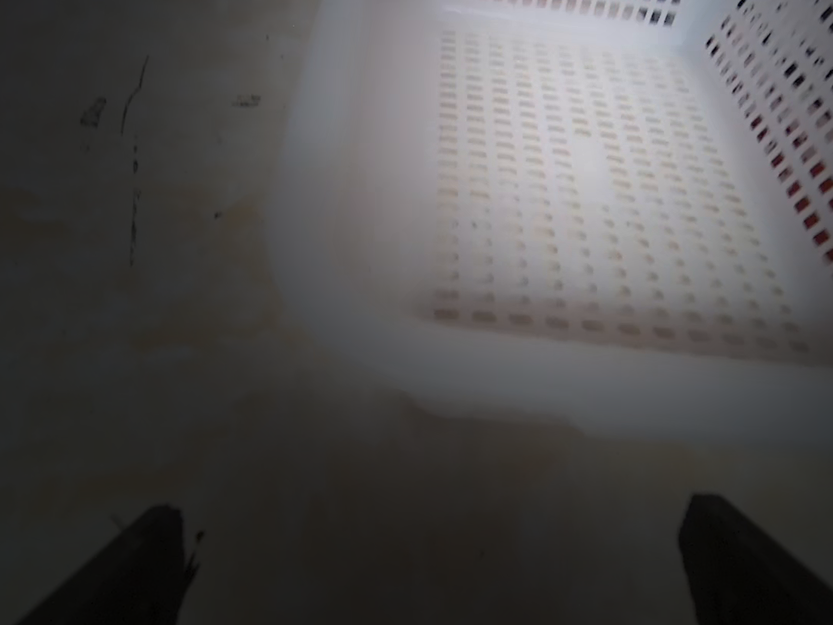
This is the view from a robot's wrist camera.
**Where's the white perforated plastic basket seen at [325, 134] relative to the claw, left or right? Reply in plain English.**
Easy: left.

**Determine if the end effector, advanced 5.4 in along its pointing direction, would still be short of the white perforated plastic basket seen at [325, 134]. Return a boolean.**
False

